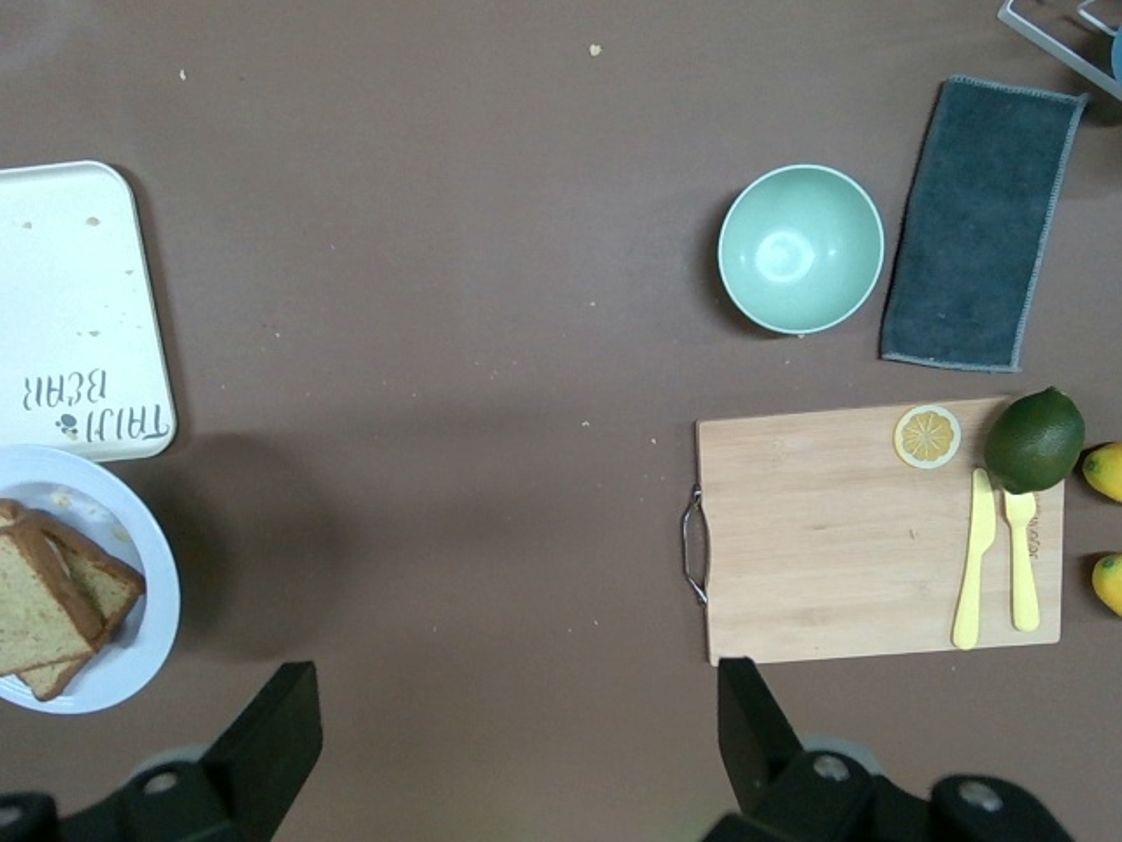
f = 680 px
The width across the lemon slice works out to 0.060 meters.
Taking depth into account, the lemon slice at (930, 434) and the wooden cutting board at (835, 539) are 0.126 meters apart.
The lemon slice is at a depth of 0.602 meters.
